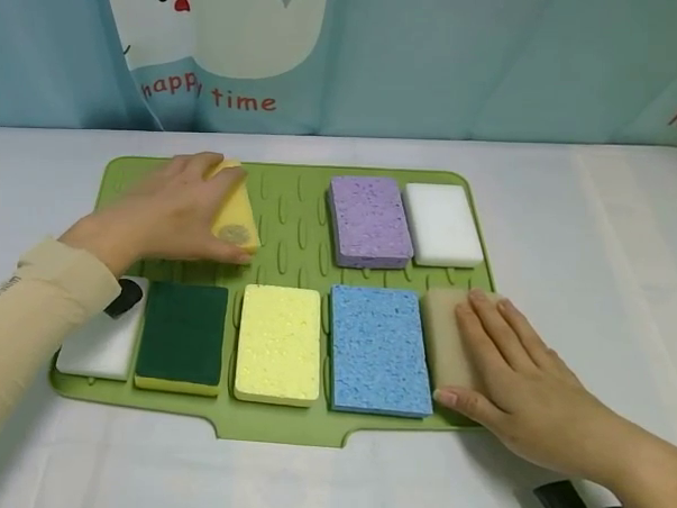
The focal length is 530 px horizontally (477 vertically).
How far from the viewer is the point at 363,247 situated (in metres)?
0.52

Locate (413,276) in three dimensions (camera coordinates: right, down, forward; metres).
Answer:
(0.069, 0.023, 0.546)

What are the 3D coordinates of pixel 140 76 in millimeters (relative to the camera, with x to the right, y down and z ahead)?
(-212, -216, 543)

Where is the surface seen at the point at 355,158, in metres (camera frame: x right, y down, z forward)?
(0.019, -0.121, 0.627)

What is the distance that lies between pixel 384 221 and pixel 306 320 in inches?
5.71

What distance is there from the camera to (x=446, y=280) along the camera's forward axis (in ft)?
1.81

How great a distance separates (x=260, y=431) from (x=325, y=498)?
0.07 meters

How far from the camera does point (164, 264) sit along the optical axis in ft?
1.65

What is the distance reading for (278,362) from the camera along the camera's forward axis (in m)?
0.44

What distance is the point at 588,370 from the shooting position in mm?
529

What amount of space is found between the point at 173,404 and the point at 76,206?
281 millimetres

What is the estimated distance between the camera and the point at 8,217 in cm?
53.6

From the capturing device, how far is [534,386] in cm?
42.6

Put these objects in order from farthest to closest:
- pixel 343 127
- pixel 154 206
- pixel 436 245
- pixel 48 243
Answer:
pixel 343 127 > pixel 436 245 > pixel 154 206 > pixel 48 243

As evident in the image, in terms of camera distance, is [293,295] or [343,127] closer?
[293,295]

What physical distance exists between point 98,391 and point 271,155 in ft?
1.08

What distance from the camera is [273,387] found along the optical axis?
428mm

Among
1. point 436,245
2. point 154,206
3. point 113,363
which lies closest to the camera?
point 154,206

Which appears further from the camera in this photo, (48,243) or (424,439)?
(424,439)

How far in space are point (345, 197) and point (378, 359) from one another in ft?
0.60

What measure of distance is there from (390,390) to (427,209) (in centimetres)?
20.7

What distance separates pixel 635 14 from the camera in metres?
0.55

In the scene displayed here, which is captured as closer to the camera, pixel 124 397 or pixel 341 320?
pixel 124 397
